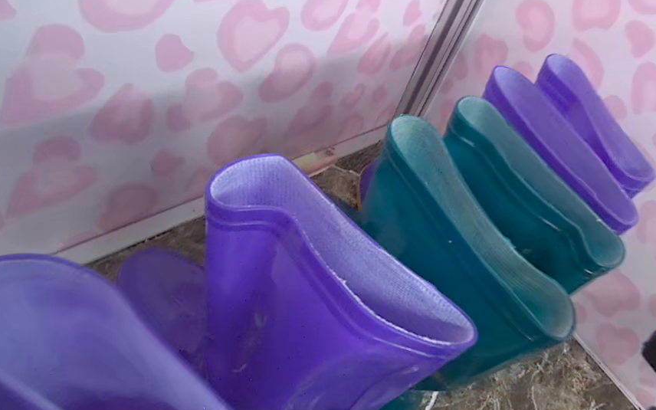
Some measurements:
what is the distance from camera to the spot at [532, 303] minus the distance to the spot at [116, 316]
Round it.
2 inches
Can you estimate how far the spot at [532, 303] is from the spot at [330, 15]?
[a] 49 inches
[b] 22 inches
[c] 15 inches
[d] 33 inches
c
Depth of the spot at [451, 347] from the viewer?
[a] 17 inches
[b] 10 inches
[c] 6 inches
b
